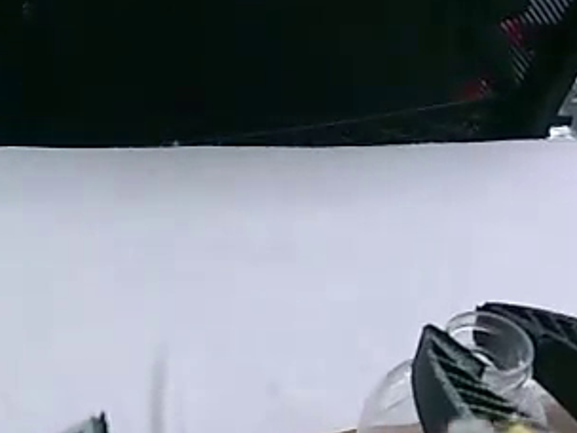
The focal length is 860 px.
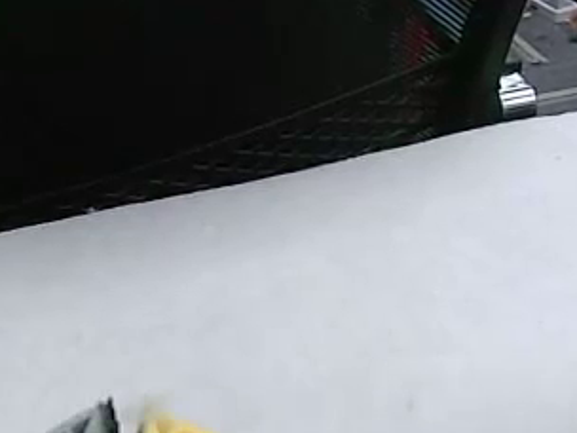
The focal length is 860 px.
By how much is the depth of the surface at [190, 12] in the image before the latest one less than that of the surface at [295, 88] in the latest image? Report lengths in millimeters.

115 millimeters.

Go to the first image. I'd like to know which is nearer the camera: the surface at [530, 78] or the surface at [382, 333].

The surface at [382, 333].

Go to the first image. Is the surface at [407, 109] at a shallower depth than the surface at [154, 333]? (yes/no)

No.

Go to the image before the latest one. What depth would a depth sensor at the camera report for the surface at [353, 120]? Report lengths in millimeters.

About 624 millimeters.

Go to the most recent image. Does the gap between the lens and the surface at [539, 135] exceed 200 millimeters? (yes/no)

Yes.

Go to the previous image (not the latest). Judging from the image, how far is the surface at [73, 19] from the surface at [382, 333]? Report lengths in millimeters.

About 337 millimeters.

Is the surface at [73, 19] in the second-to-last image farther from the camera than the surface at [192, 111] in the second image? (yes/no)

No.

